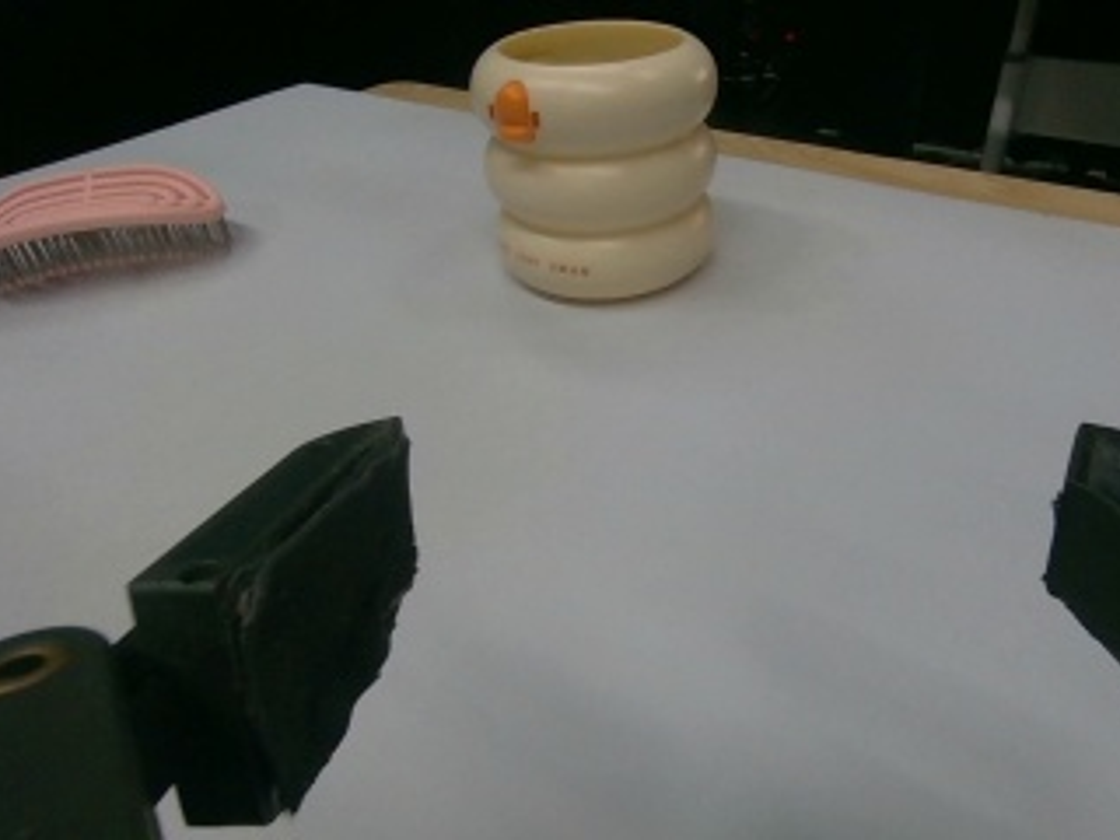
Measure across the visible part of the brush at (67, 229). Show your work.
Real size ~ 4.7 cm
Opposite edges: (58, 181), (76, 274)
Size in pixels = sqrt((76 - 58)**2 + (274 - 181)**2) = 95 px
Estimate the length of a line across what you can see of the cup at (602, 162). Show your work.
Real size ~ 9.3 cm
Opposite edges: (488, 162), (712, 162)
Size in pixels = 712 - 488 = 224 px
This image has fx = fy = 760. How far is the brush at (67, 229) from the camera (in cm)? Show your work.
Distance from the camera = focal length * real size / size in pixels = 760 * 4.7 / 95 = 37.6 cm
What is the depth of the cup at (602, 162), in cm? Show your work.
Distance from the camera = focal length * real size / size in pixels = 760 * 9.3 / 224 = 31.6 cm
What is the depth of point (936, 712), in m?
0.181
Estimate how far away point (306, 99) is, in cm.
61.4
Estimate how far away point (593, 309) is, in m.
0.334
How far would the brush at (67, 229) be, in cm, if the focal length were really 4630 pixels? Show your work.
Distance from the camera = focal length * real size / size in pixels = 4630 * 4.7 / 95 = 229.1 cm
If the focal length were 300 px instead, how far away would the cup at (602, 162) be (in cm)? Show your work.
Distance from the camera = focal length * real size / size in pixels = 300 * 9.3 / 224 = 12.5 cm
